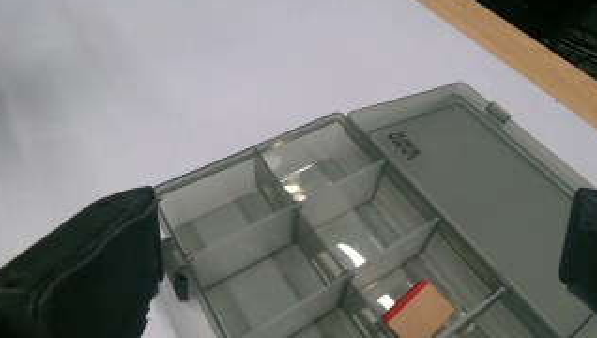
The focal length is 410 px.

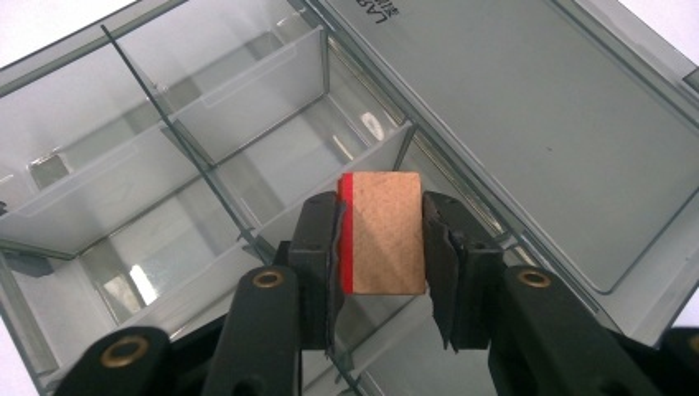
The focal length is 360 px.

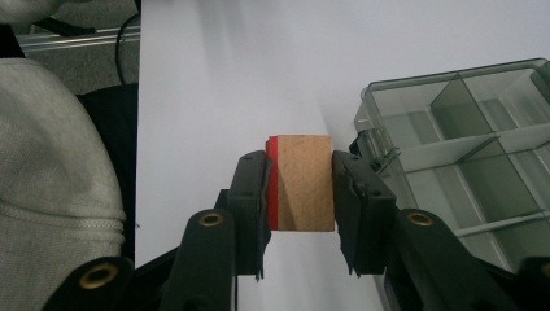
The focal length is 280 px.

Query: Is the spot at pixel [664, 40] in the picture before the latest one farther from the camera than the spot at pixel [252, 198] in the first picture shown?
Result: Nope
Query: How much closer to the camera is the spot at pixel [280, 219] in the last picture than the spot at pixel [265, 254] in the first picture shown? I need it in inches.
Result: 6.3
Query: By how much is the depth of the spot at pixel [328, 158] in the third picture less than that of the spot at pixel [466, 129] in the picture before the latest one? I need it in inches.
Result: 2.8
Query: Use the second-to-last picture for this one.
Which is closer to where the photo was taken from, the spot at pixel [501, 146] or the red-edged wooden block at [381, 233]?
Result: red-edged wooden block at [381, 233]
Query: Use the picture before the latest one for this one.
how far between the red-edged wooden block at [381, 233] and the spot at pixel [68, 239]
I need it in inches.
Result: 4.7
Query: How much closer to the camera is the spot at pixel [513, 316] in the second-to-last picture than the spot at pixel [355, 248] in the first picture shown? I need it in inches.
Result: 7.6
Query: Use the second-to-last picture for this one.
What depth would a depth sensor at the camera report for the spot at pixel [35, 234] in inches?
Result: 4.6
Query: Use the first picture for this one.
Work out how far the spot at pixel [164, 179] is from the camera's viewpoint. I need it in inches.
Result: 11.2
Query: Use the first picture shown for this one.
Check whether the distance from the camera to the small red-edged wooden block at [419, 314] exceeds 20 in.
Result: Nope
